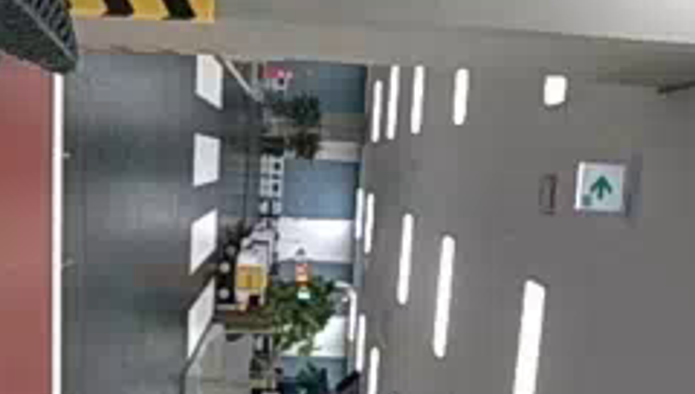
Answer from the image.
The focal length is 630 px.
Seen from the camera, point <160, 7> lies at a depth of 195 centimetres.
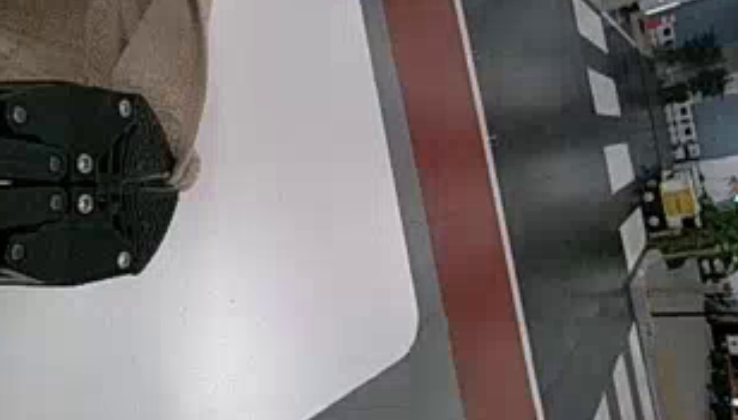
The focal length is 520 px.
Seen from the camera, point <557, 229> lies at a depth of 396 centimetres.
